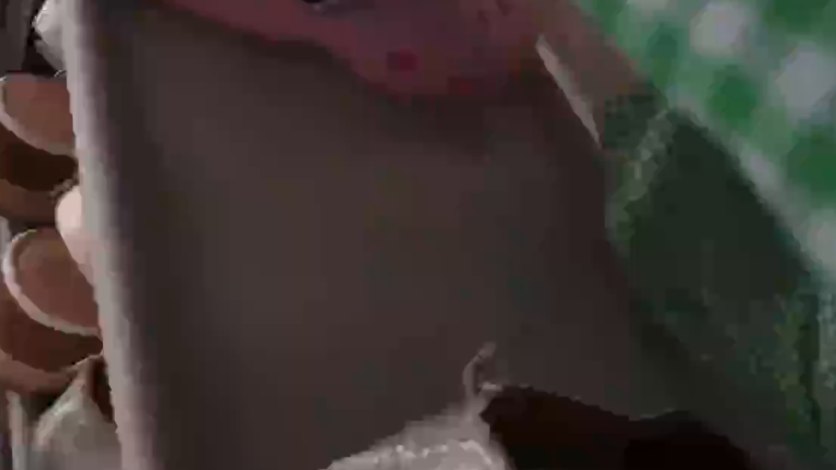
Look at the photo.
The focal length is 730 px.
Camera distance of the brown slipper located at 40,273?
30.2 cm

